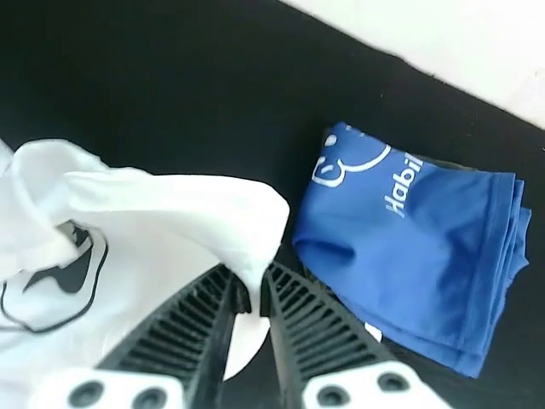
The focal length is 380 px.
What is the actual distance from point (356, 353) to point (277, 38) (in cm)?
34.0

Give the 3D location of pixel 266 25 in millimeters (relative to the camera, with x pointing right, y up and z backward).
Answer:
(-15, 171, -368)

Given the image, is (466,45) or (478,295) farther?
(466,45)

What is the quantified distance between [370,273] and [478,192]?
0.416 ft

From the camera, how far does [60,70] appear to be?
0.322 metres

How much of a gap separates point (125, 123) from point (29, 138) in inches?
2.92

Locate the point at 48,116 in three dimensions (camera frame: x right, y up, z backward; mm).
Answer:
(-191, 72, -314)

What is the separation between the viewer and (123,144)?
1.056ft

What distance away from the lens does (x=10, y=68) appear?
12.37 inches

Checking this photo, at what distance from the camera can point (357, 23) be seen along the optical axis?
38.9cm

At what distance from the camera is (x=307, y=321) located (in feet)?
0.324

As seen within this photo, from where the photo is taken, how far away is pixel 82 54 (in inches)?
12.90

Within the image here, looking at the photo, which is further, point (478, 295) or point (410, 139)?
point (410, 139)

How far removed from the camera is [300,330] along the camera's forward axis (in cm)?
9.6

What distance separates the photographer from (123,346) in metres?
0.088

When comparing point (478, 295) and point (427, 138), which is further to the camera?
point (427, 138)

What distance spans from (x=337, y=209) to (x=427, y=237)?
3.09 inches

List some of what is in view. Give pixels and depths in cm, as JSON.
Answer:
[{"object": "pale wall", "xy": [443, 43], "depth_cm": 39.8}]
